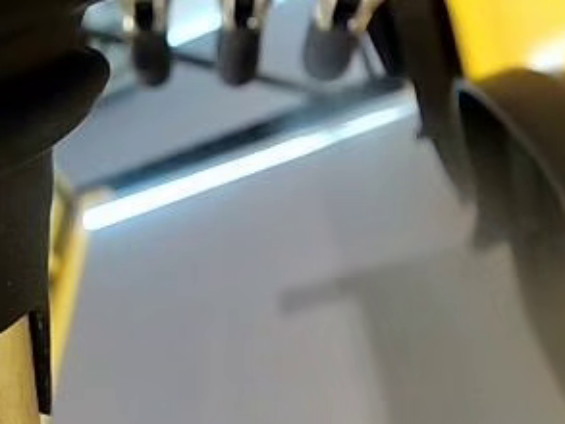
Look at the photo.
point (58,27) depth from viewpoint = 59 mm
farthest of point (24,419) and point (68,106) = point (24,419)
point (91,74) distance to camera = 65 mm
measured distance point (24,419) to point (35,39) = 55 mm
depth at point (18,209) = 64 mm
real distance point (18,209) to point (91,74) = 18 mm
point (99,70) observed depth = 67 mm
